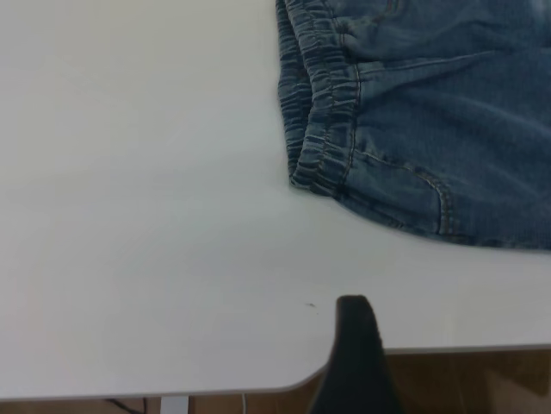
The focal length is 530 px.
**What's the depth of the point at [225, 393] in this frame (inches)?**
14.2 in

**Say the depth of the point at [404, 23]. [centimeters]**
44.9 cm

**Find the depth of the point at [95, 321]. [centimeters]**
38.0 cm

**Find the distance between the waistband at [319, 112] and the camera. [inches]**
16.5 in

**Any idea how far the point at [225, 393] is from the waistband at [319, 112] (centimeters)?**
22.2 cm

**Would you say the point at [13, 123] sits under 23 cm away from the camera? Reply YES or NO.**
NO

